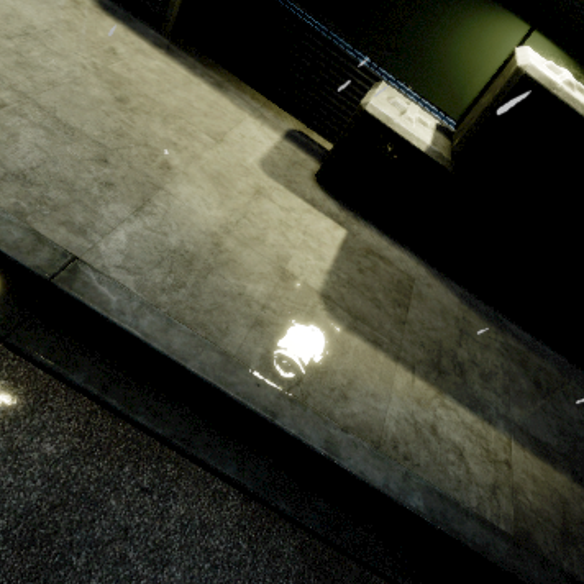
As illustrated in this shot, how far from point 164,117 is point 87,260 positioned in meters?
2.36

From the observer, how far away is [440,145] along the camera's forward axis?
229 inches

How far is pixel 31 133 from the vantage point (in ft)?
13.8

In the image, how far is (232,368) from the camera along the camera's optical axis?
11.6 feet

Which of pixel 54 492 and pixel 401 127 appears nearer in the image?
pixel 54 492

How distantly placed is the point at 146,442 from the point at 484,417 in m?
3.05

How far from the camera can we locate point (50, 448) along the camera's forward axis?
2.80 metres

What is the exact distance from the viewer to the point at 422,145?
18.5 feet

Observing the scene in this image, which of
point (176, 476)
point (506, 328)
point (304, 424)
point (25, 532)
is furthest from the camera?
point (506, 328)

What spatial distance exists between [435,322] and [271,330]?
2.08m

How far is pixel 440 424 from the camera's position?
4296 mm

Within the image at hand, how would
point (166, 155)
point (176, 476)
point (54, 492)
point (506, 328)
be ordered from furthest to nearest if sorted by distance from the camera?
point (506, 328), point (166, 155), point (176, 476), point (54, 492)

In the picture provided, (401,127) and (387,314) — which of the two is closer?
(387,314)

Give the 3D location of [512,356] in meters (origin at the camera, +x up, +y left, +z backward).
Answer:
(-0.73, -2.34, -5.70)

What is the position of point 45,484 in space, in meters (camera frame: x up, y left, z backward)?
(-1.05, 1.34, -2.64)

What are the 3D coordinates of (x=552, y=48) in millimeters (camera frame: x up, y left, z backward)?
(2456, -2686, -6124)

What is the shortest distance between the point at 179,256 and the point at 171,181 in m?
0.96

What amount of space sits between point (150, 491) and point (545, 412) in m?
4.09

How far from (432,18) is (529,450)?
4.63m

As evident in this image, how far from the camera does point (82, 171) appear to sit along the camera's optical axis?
421 centimetres

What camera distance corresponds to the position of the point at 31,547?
7.87ft

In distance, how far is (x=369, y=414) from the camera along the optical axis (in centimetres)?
394

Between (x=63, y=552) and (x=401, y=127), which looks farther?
(x=401, y=127)
